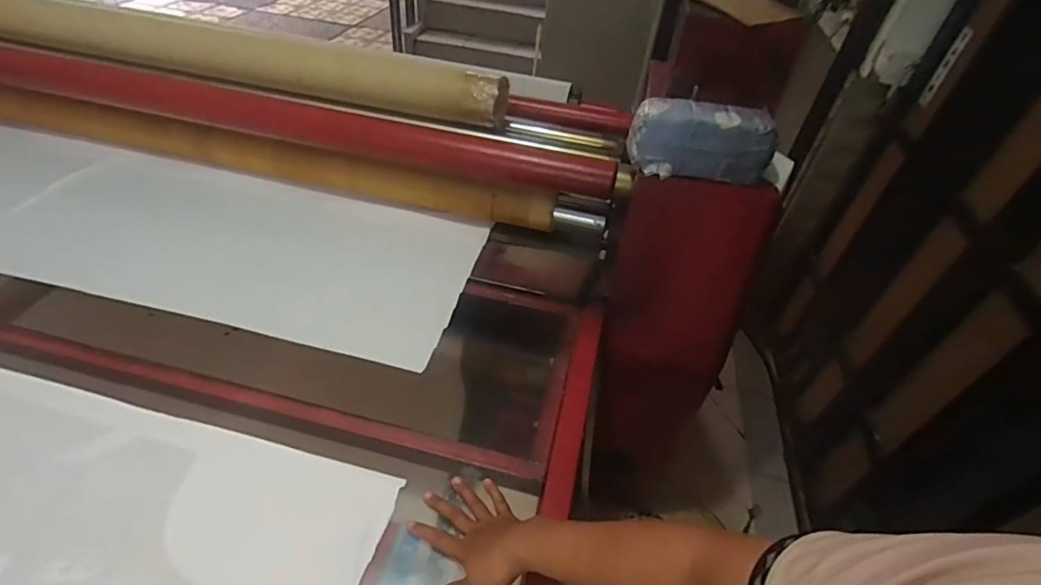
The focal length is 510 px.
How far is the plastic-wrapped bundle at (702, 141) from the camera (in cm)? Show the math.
Opposite edges: (628, 134), (776, 148)
Real size ≈ 26.0 cm
Size in pixels = sqrt((776 - 628)^2 + (148 - 134)^2) = 149 px
Depth = focal length * real size / size in pixels = 510 * 26.0 / 149 = 89.0 cm
